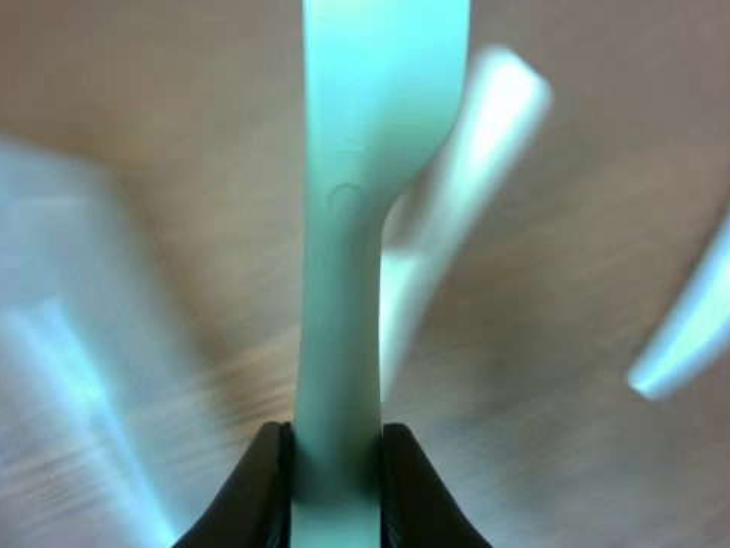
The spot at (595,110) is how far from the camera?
9.2in.
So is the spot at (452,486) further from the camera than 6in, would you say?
Yes.
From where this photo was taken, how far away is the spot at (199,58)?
9.9in.
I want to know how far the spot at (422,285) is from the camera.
9.9in.
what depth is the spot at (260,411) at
10.6in.
